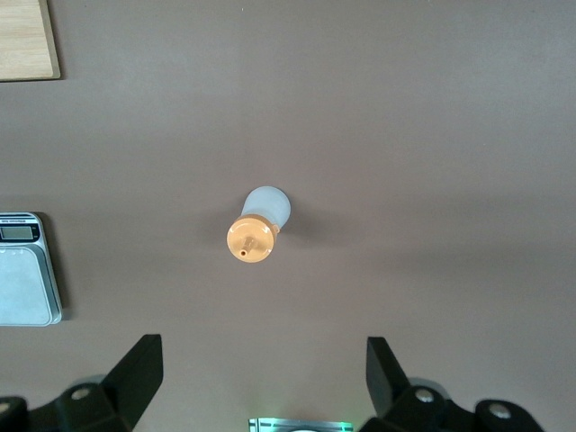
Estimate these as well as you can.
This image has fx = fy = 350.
Distance and direction, both horizontal and vertical, from the gripper's aim to the bottle at pixel [258, 226] (mm)? Just the number. Positive means right and down. (-21, -24)
